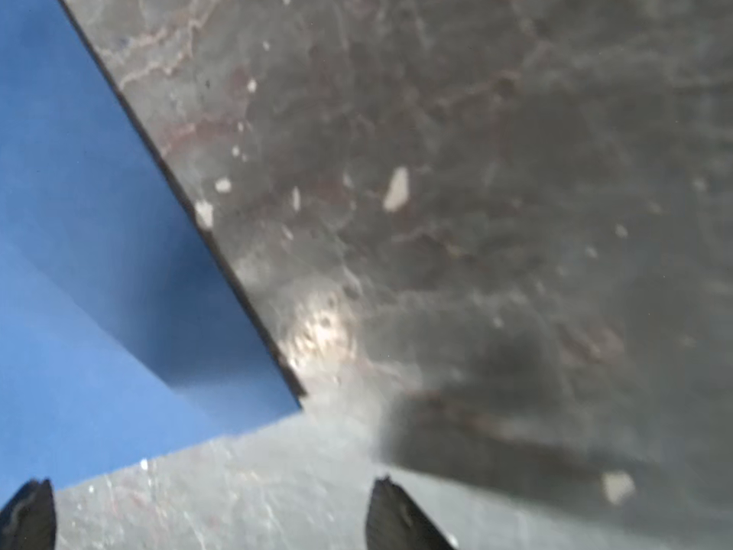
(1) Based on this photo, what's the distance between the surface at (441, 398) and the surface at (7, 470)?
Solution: About 12.5 centimetres
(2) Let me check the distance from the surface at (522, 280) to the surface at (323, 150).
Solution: About 3.8 centimetres
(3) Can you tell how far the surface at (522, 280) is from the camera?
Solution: About 9.5 centimetres
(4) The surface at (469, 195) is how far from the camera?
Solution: About 9.0 centimetres
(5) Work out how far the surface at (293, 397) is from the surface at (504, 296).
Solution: About 4.5 centimetres
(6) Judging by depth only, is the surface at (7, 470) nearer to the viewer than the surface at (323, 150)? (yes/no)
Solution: No
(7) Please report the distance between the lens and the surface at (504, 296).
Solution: About 9.6 centimetres
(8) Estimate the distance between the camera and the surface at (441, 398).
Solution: About 10.6 centimetres
